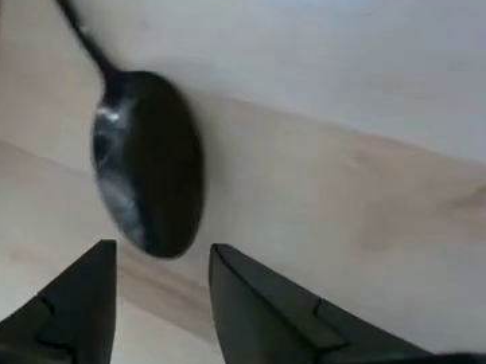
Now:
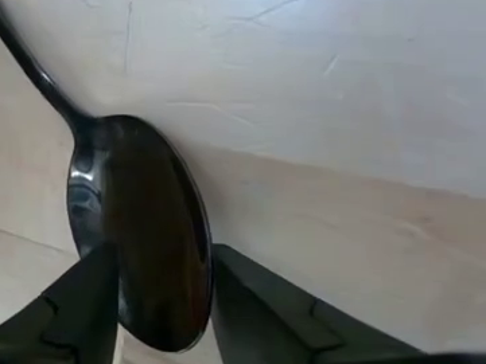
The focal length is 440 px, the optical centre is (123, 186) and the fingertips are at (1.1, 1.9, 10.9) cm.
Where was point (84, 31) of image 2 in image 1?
out of view
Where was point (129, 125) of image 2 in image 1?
[152, 81]
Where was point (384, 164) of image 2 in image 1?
[336, 112]
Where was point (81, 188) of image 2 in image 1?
[106, 124]
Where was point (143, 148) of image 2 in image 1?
[163, 100]
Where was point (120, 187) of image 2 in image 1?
[141, 128]
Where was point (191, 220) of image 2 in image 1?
[194, 157]
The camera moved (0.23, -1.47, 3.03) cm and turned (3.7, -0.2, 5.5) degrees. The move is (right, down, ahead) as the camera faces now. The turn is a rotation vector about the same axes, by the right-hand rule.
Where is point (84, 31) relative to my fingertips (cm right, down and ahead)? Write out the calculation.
Match in image 1: out of view, so can't triangulate
Depth by eye ≈ 13.2 cm
Right of the camera = (x - centre x) · depth / focal length = (84 - 123) · 13.2 / 440 = -1.2 cm
Down from the camera = (y - centre y) · depth / focal length = (31 - 186) · 13.2 / 440 = -4.7 cm
Offset = (right, down, depth) - fingertips = (-1.2, -4.7, 13.2) - (1.1, 1.9, 10.9) = (-2.3, -6.6, 2.3) cm
Would the fingertips close on that exact spot? no
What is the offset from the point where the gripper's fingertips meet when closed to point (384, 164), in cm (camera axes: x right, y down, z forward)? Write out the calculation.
Match in image 1: (336, 112)
Lens distortion: small
Without the rotation = (336, 112) rotated by (-3.7, 0.2, -5.5) degrees = (329, 121)
Shift in x = 329 - 384 = -55 px
Pixels from centre = 329 - 123 = 206 px
Depth = (focal length · move right - pixels from centre · move ahead) / shift = (440 · 0.23 - 206 · 3.03) / (-55) = (101.2 - 624.18) / (-55) = -522.98 / (-55) = 9.5 cm
Right of the camera = (x - centre x) · depth / focal length = (384 - 123) · 9.5 / 440 = 5.6 cm
Down from the camera = (y - centre y) · depth / focal length = (164 - 186) · 9.5 / 440 = -0.5 cm
Offset = (right, down, depth) - fingertips = (5.6, -0.5, 9.5) - (1.1, 1.9, 10.9) = (4.5, -2.4, -1.4) cm
Would the fingertips close on that exact spot? no
